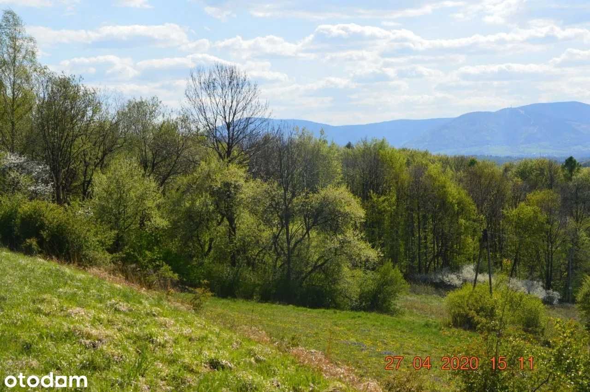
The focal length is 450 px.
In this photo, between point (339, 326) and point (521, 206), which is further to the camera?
point (521, 206)

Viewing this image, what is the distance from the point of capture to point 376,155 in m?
62.8

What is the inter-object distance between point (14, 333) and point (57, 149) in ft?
104

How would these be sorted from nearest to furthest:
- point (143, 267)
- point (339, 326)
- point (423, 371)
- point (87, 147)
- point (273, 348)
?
point (273, 348) → point (423, 371) → point (339, 326) → point (143, 267) → point (87, 147)

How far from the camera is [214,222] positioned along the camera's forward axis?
35406 millimetres

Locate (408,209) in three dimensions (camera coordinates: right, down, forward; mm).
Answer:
(15990, 1954, 63875)

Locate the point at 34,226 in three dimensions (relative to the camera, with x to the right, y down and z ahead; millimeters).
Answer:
(-13986, 1660, 24297)

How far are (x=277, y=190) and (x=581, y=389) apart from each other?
27.5 m

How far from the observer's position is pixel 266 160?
1807 inches

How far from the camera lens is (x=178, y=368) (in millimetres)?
9359

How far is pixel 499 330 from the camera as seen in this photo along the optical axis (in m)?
10.4

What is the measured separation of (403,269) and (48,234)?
47.8 metres

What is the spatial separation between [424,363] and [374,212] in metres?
41.9

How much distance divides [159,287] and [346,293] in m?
14.5

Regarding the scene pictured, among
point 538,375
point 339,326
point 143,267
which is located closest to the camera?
point 538,375

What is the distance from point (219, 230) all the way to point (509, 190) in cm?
4644

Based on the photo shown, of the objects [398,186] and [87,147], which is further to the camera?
[398,186]

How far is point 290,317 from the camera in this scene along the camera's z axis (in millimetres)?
25078

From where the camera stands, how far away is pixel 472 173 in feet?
218

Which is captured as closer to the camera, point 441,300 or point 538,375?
point 538,375

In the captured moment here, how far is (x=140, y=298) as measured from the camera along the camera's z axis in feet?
52.1

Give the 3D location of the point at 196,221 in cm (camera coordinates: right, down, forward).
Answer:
(-755, 198, 3469)

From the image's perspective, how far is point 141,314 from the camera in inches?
512
